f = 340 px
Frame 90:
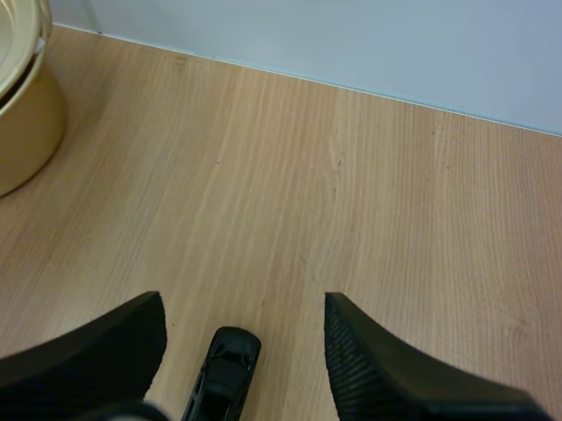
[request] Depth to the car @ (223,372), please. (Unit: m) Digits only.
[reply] 0.17
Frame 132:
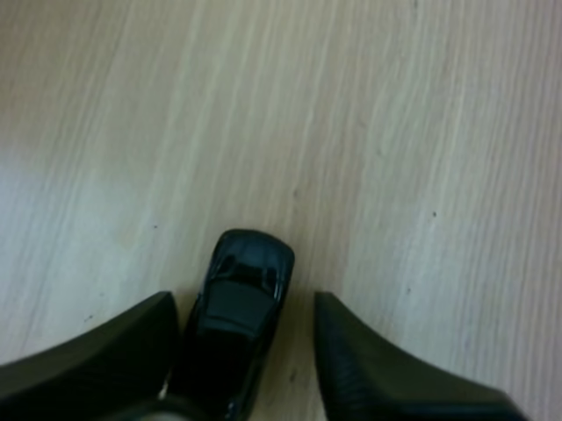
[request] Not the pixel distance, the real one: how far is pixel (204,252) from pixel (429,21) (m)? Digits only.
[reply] 0.13
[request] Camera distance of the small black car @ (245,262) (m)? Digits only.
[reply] 0.11
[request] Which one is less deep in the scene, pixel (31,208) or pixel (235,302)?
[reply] pixel (235,302)
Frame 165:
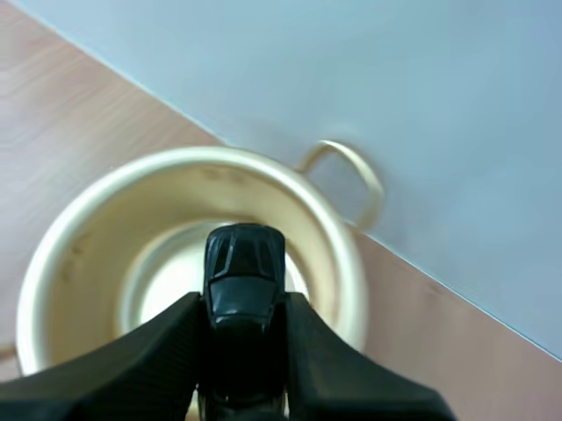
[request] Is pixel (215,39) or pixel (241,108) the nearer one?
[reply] pixel (215,39)
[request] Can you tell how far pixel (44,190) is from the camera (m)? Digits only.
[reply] 0.26
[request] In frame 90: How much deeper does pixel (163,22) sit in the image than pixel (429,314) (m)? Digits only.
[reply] 0.04
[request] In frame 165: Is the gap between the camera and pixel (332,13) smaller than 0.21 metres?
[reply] Yes.
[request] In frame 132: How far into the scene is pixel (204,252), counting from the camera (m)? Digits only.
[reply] 0.12
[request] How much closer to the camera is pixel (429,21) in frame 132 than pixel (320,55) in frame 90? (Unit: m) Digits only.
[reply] 0.12
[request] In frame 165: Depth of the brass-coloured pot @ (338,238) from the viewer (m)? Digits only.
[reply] 0.17
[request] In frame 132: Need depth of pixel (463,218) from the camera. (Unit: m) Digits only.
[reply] 0.13
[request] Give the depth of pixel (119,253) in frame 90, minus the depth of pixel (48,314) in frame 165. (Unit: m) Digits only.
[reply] 0.06
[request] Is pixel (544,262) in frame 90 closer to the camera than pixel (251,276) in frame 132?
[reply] No.
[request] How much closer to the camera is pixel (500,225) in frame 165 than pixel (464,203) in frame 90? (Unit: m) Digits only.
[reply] 0.08
